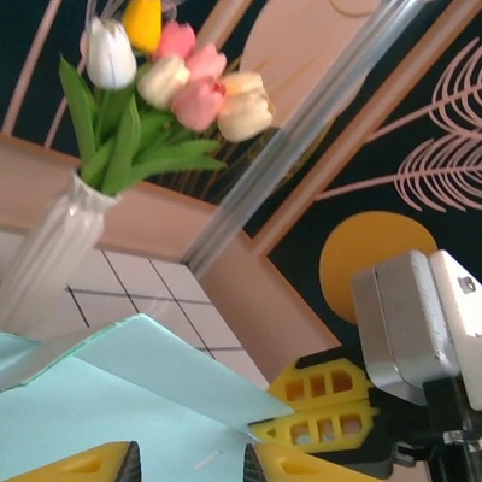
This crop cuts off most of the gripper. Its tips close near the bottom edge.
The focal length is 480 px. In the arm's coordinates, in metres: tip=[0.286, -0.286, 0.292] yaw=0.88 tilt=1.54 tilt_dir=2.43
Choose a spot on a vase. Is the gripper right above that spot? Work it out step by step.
Vase: at (58, 245)
Going straight down, the gripper lands: below the picture
Offset right in the picture ≈ -0.041 m
Offset up in the picture ≈ 0.332 m
Picture right, in the arm's axes = (cos(yaw), sin(yaw)) = (cos(0.88), sin(0.88)) = (0.637, 0.771)
Picture up, in the arm's axes = (-sin(yaw), cos(yaw)) = (-0.771, 0.637)
Move = offset right · picture right + offset up · picture up = -0.041 · (0.637, 0.771) + 0.332 · (-0.771, 0.637) = (-0.282, 0.180) m
New position = tip + move = (0.286, -0.286) + (-0.282, 0.180) = (0.004, -0.106) m
Distance to move = √((-0.282)² + 0.180²) = 0.335 m
Lined up (within 0.02 m)? 0.335 ≥ 0.02, so no
